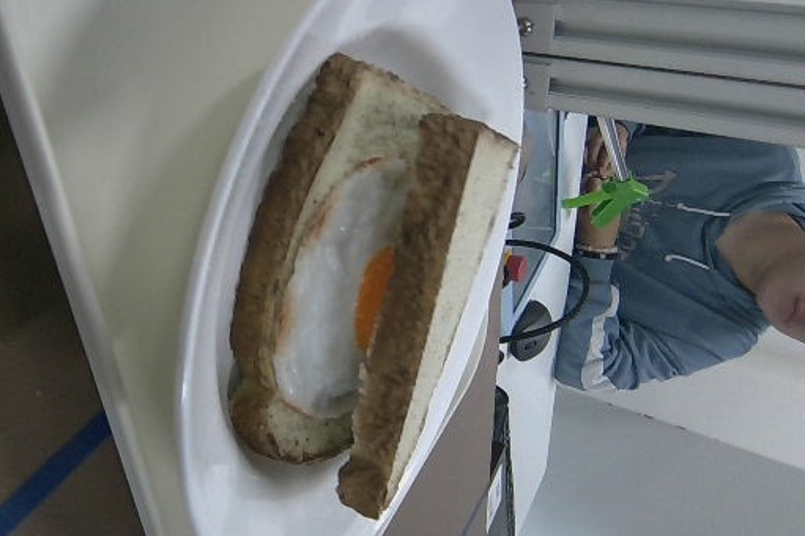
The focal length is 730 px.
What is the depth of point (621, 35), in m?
0.36
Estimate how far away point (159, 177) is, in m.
0.18
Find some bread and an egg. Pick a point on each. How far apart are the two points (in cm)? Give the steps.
Bread: at (366, 115), depth ≈ 21.4 cm
Egg: at (337, 284), depth ≈ 22.6 cm
Gap in the image plane ≈ 5.1 cm
Depth gap = 22.6 - 21.4 = 1.2 cm
Total distance = sqrt(gap in the image plane^2 + depth gap^2) = sqrt(5.1^2 + 1.2^2) = 5.2 cm
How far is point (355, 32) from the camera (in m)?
0.22
